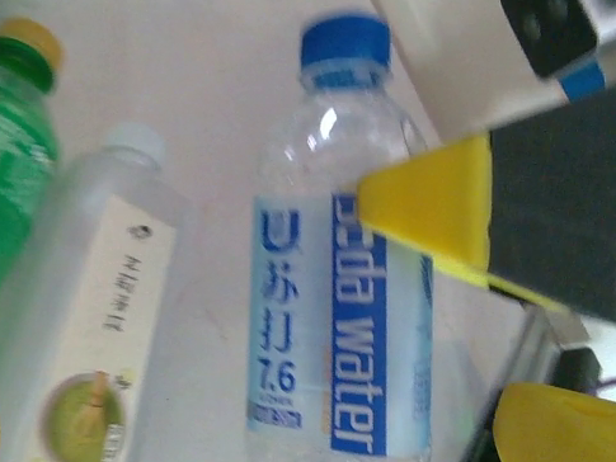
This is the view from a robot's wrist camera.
In pixel coordinates where y counts downward from the top row, which of the yellow cap @ x=24, y=29 or the blue-labelled bottle @ x=341, y=321 has the larger y value? The blue-labelled bottle.
If you crop this photo a little at a time from the top edge, which of the yellow cap @ x=24, y=29 or the blue-labelled bottle @ x=341, y=321 gets cut off first? The yellow cap.
Which border of the frame, right or left, lies nearest the yellow cap @ x=24, y=29? Left.
